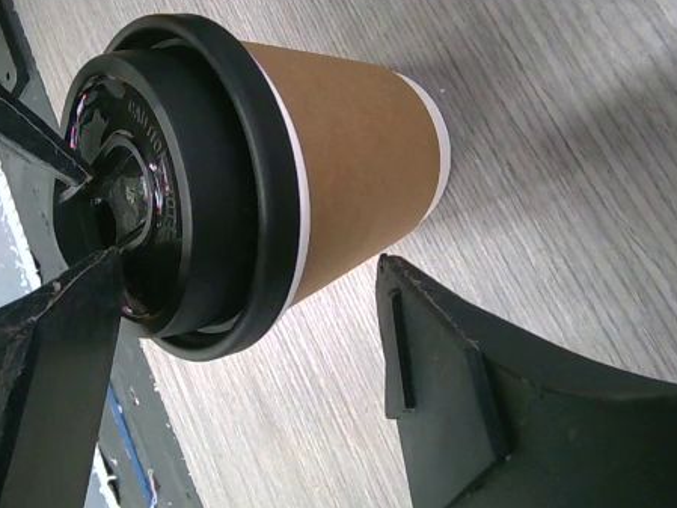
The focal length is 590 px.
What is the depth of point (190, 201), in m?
0.120
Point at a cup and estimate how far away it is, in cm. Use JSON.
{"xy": [260, 169], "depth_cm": 12.3}
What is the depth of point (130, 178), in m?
0.142
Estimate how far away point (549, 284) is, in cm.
18.1
